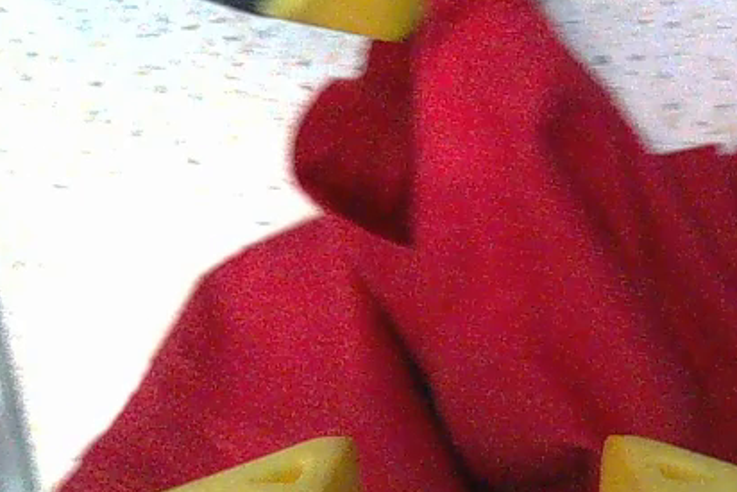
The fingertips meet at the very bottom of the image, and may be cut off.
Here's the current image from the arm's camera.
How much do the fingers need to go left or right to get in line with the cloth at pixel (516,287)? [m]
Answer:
0.007 metres right.
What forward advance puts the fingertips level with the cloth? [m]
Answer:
0.048 metres.
